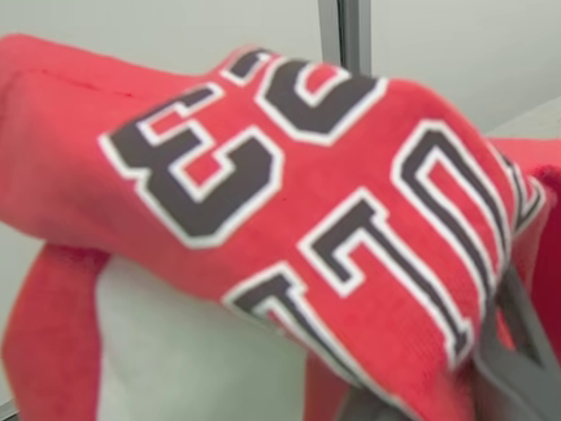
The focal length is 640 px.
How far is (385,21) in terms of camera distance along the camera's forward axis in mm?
796

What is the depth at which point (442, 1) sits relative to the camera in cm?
82.5

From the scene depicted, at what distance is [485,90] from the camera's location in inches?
37.57

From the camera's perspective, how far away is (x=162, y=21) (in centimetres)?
65.6

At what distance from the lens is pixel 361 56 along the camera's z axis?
0.804 m

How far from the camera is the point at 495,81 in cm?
95.9

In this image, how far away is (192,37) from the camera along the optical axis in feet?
2.227

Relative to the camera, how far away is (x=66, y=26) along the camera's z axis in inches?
24.23

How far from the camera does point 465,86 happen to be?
928mm
